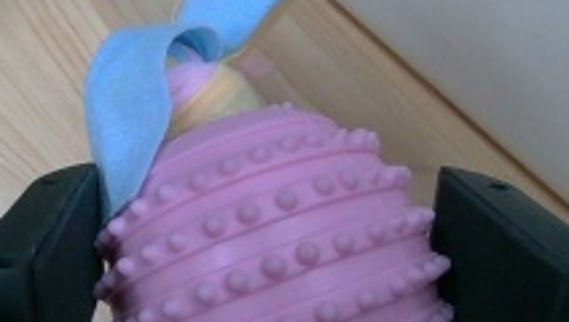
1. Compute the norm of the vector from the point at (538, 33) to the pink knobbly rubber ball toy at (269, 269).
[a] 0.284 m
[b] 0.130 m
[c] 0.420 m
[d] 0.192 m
b
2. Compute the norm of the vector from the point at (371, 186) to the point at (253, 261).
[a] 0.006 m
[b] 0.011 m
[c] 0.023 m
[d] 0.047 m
c
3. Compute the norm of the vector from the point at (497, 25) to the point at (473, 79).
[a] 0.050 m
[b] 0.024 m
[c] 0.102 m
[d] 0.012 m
b
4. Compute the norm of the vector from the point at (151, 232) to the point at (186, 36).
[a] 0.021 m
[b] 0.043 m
b
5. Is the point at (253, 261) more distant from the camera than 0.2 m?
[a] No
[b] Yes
a
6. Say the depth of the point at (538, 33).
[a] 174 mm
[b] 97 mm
a
